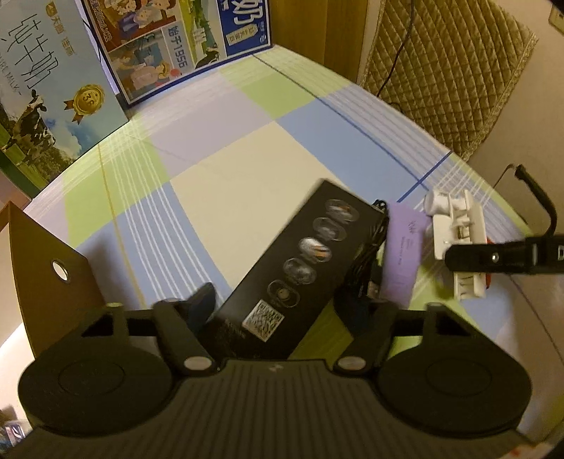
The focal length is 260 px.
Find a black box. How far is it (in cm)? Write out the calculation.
Pixel: (281, 297)
Edge pixels: (262, 255), (324, 306)
Size in the image = √((324 − 262)² + (306 − 255)²) = 80 px
Real size ≈ 4.2 cm
Distance = focal length × real size ÷ size in the image = 260 × 4.2 ÷ 80 = 13.7 cm
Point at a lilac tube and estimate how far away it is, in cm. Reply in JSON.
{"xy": [408, 225], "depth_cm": 22.0}
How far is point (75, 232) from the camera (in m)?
0.244
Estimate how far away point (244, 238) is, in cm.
23.5
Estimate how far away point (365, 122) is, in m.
0.303
